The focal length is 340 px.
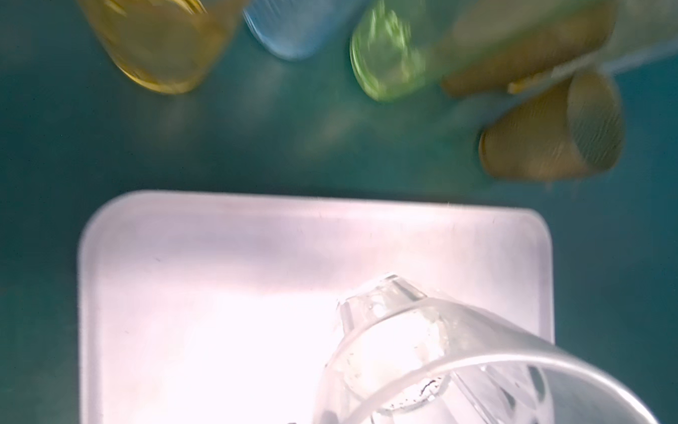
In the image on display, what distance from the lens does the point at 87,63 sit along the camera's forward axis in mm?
179

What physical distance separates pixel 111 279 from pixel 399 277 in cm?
19.6

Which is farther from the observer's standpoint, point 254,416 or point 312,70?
point 312,70

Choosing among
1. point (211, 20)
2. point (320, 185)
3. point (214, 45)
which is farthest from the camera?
point (320, 185)

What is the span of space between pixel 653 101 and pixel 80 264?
2.105 ft

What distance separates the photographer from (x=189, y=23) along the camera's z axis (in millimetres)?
131

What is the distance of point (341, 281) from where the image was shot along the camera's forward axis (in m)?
0.24

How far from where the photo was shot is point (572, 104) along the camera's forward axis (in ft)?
0.86

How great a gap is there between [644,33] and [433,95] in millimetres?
136

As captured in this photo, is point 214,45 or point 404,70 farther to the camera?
point 404,70

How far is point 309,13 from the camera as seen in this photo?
0.20 meters

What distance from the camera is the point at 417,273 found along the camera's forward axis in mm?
275

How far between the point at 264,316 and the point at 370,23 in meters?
0.19

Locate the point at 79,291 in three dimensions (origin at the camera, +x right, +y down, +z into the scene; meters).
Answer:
(-0.139, 0.040, 0.165)

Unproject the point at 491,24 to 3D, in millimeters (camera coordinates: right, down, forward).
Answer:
(73, -85, 183)

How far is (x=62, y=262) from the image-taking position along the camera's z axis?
0.16 m

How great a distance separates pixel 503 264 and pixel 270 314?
0.23 m

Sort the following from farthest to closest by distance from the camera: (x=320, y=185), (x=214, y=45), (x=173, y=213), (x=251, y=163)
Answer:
1. (x=320, y=185)
2. (x=251, y=163)
3. (x=173, y=213)
4. (x=214, y=45)

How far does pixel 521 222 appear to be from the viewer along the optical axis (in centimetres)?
34.0

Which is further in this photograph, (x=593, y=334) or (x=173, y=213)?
(x=593, y=334)

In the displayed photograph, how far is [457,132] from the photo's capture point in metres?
0.32

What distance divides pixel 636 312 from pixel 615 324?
0.05 meters

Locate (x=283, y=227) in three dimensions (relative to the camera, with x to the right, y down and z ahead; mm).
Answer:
(-39, 11, 223)
